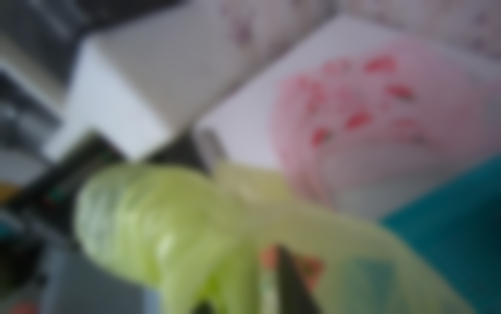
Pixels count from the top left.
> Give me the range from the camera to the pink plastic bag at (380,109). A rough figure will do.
0.38 m
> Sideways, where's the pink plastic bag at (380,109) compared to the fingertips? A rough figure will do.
right 0.27 m
